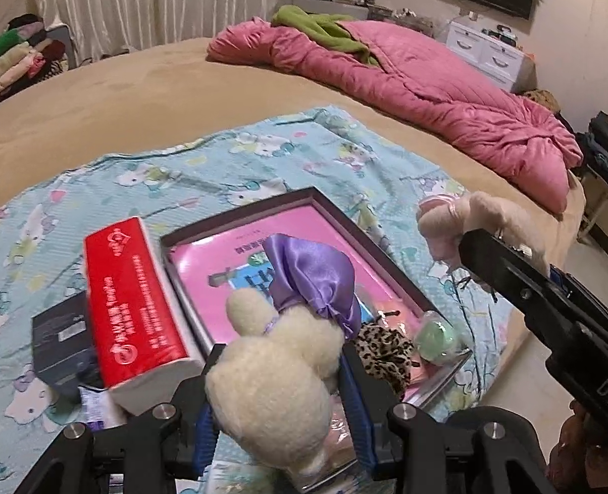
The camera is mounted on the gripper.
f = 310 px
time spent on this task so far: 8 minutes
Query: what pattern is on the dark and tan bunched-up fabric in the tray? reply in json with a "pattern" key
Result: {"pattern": "leopard print"}
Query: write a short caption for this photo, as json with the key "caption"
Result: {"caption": "a robot gripper holding a soft toy over a bed with boxes on it"}
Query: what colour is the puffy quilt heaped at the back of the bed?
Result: the puffy quilt is pink.
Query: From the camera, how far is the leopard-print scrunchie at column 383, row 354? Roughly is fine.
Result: Approximately 0.27 m.
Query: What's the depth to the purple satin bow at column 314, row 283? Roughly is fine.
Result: Approximately 0.12 m.
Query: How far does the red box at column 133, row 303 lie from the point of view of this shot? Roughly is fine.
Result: Approximately 0.22 m.
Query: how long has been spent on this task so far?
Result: 8 minutes have been spent on it so far.
